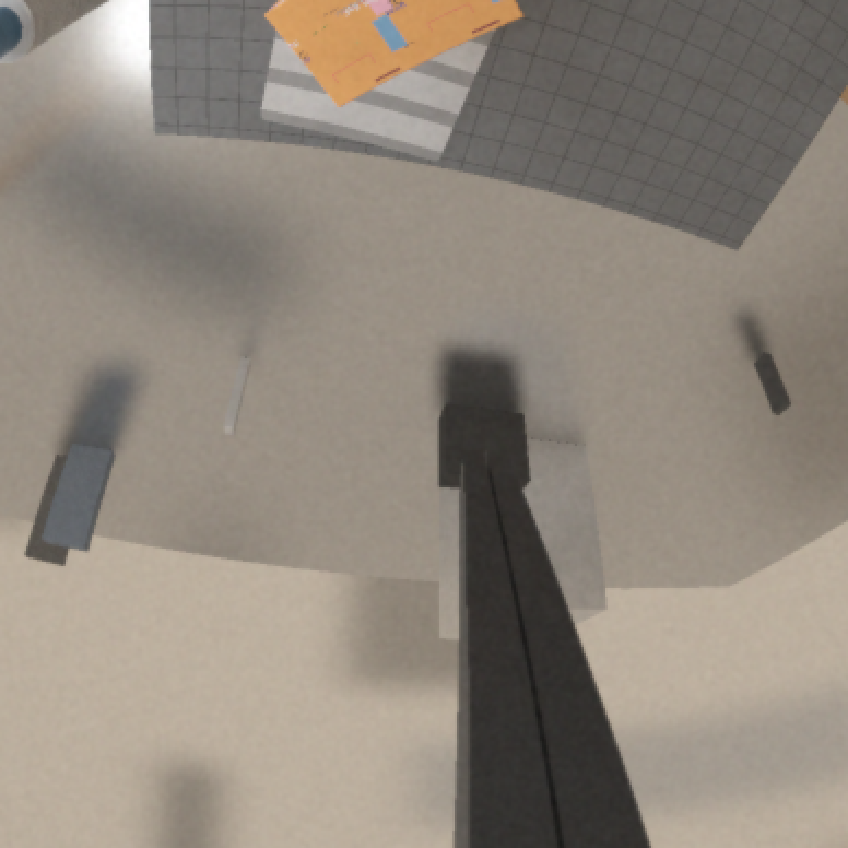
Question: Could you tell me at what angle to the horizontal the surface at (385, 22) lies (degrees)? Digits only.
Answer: 0

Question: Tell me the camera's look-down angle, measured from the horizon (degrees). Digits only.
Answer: 33

